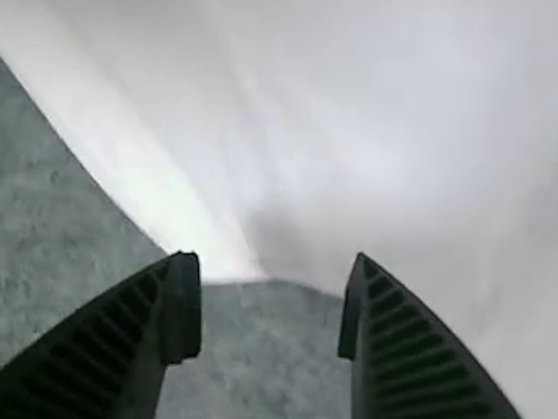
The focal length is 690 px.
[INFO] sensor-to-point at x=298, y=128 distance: 6.2 inches.
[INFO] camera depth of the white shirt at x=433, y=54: 5.8 inches.
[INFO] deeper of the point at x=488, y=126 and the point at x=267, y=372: The point at x=267, y=372.
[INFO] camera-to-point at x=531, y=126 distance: 6.1 inches.
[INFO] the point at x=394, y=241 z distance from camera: 6.8 inches.
